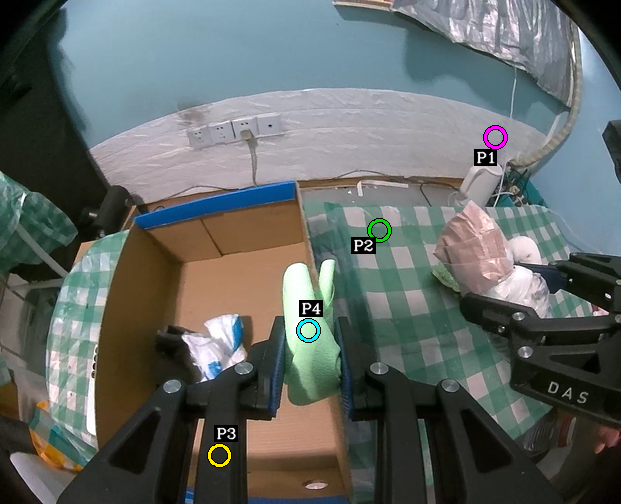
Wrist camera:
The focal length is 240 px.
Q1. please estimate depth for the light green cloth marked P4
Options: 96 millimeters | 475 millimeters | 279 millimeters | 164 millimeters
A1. 96 millimeters

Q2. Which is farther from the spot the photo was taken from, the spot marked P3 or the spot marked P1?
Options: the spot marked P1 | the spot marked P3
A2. the spot marked P1

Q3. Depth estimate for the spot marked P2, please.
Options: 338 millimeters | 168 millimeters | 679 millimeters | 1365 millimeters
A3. 338 millimeters

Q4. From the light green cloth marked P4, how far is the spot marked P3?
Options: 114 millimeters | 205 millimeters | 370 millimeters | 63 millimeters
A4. 63 millimeters

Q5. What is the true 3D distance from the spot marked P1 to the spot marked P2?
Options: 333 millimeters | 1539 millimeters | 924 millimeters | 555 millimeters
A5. 924 millimeters

